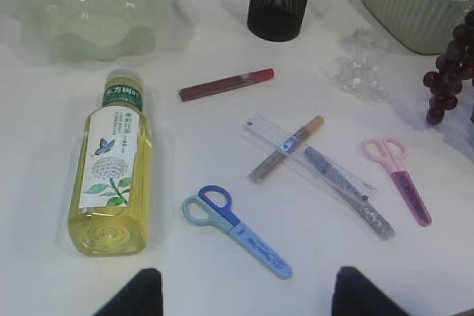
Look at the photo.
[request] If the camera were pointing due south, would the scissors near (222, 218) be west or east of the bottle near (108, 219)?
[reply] west
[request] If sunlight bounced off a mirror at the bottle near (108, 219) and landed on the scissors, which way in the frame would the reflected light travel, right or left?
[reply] right
